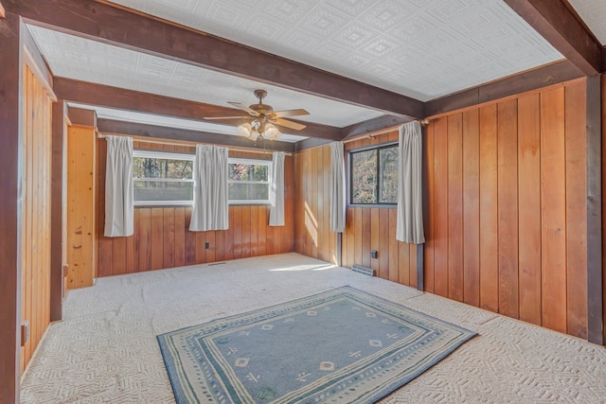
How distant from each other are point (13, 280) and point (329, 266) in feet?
13.6

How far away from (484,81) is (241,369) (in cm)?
338

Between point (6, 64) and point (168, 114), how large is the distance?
6.34 ft

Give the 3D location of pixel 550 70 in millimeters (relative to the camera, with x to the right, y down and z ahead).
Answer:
(2153, -1144, 2559)

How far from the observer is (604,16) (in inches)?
75.0

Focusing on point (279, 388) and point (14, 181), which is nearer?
point (14, 181)

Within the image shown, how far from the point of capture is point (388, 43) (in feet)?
7.21

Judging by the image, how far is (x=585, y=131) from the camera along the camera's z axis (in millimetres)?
2412

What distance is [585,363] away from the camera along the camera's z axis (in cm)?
210

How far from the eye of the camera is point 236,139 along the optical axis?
17.8ft

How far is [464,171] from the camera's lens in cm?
328

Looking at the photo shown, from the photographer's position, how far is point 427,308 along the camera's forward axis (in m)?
3.14

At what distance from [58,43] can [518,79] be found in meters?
3.91

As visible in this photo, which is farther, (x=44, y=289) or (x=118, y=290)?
(x=118, y=290)

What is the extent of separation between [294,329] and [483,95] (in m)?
3.00

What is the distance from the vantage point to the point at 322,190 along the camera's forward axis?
18.1 feet

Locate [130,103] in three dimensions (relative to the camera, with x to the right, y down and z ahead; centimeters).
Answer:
(-187, -107, 318)

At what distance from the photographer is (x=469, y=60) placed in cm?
249

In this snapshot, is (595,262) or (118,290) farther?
(118,290)

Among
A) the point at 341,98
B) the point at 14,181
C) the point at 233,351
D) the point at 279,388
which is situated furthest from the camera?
the point at 341,98

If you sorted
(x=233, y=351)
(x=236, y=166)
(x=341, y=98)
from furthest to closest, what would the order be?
(x=236, y=166) > (x=341, y=98) > (x=233, y=351)

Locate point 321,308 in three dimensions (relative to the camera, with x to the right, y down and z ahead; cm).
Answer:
(20, 114, 314)

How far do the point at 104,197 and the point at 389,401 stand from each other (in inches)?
183
